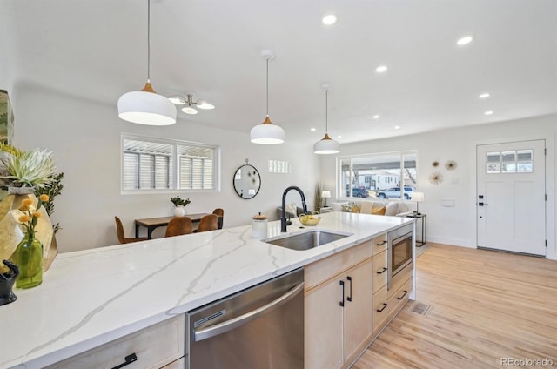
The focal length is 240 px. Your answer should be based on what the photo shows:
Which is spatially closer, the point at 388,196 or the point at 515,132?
the point at 515,132

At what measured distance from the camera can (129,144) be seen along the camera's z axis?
13.2ft

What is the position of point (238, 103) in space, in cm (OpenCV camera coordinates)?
(-60, -119, 362)

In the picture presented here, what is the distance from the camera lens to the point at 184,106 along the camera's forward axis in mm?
3672

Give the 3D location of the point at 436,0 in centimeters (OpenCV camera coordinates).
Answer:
(104, -122, 162)

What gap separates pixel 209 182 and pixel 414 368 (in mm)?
4323

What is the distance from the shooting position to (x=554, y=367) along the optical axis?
1.78 metres

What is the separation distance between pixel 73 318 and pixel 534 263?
592cm

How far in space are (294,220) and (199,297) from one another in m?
1.87

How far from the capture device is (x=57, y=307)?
792mm

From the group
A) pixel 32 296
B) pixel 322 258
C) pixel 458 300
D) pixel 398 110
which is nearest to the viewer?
pixel 32 296

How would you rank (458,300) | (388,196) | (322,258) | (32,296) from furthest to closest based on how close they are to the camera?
(388,196) → (458,300) → (322,258) → (32,296)

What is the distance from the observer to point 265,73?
2.65 meters

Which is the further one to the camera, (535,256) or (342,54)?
(535,256)

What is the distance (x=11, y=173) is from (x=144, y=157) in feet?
11.4

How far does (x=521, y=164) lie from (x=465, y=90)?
2683mm

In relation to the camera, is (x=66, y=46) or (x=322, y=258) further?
(x=66, y=46)

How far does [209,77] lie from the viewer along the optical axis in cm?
273

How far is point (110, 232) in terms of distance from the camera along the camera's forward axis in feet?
12.0

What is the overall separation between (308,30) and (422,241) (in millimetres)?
5163

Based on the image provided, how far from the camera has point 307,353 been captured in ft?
4.53

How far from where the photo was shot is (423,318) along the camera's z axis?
2.43 metres

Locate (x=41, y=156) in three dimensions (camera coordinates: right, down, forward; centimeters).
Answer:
(-94, -11, 98)
